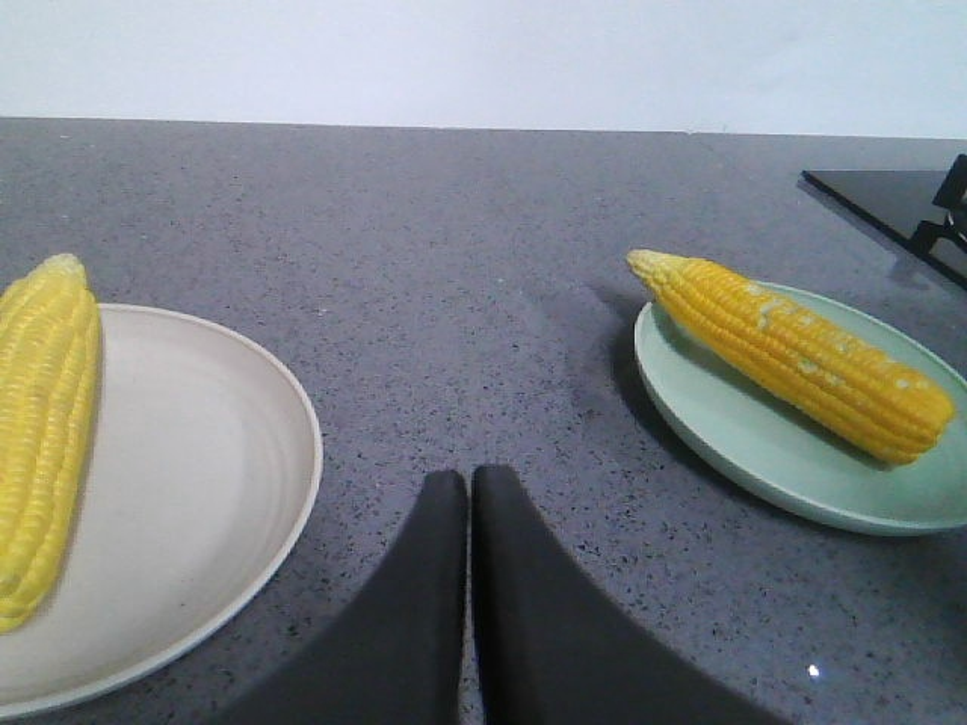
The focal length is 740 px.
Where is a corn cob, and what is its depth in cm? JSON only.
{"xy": [871, 399], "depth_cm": 36.9}
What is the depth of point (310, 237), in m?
0.474
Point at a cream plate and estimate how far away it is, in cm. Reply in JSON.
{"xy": [203, 484], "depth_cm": 29.7}
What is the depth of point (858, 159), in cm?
77.3
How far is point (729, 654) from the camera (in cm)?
28.2
